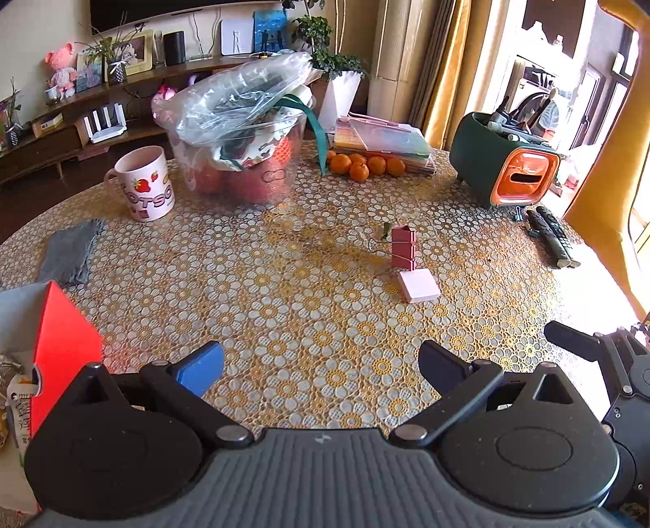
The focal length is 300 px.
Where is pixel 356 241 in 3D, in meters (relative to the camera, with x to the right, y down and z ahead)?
(0.047, -0.040, 0.414)

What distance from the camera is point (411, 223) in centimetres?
45.0

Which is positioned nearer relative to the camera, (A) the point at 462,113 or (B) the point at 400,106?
(A) the point at 462,113

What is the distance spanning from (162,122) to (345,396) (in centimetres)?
40.9

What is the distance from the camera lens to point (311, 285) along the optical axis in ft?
1.178

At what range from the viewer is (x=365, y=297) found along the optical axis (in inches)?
13.91

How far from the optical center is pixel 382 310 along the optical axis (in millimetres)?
342

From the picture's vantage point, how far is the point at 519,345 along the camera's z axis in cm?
31.6

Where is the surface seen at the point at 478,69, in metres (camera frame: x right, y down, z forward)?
(0.824, -1.057, 1.181)

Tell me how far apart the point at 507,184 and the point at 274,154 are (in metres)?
0.402

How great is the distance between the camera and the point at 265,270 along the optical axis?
0.370 metres

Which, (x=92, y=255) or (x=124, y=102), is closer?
(x=92, y=255)

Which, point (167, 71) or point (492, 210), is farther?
point (167, 71)

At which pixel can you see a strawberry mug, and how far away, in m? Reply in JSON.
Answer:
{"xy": [142, 183], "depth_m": 0.365}

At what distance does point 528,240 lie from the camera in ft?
1.498

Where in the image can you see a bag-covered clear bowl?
(240,134)

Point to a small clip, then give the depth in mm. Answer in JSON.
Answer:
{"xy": [518, 213], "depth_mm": 489}

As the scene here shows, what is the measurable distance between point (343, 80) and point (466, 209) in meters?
1.332

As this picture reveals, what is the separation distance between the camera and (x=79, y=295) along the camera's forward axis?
0.316 metres

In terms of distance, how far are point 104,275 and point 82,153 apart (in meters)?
1.655

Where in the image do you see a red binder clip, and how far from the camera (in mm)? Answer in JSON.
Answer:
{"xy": [403, 248], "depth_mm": 364}
